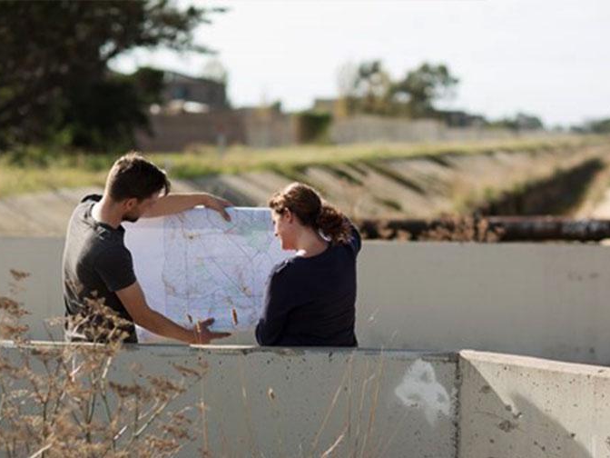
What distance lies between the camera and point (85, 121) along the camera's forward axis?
4787 centimetres

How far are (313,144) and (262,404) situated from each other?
238ft

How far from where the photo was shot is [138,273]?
8.65 m

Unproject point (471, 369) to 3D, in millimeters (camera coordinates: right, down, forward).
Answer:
(805, 678, 7508)

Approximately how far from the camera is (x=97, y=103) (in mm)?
47870

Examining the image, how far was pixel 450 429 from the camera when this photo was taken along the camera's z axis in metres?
7.68

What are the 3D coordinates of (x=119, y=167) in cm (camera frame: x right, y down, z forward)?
(-91, -30, 763)

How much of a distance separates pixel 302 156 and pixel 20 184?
20292 mm

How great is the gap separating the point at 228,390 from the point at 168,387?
1456 millimetres

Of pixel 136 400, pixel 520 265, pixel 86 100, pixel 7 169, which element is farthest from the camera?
pixel 86 100

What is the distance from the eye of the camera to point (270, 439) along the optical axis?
7.75 metres

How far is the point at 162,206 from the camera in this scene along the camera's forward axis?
8.68 metres

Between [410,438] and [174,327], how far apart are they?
1352mm

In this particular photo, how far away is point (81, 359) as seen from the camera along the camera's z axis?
24.1 ft

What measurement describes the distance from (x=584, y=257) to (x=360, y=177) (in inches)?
949

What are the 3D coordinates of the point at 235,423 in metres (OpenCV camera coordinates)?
(-0.35, 0.97, 7.75)

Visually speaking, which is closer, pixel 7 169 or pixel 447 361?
pixel 447 361

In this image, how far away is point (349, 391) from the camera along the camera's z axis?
761cm

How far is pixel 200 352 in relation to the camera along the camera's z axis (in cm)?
762

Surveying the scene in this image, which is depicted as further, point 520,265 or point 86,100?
point 86,100

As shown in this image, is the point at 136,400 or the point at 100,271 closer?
the point at 136,400

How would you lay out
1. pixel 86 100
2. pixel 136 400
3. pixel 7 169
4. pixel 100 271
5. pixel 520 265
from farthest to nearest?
pixel 86 100 > pixel 7 169 > pixel 520 265 > pixel 100 271 > pixel 136 400

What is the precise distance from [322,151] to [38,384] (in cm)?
4776
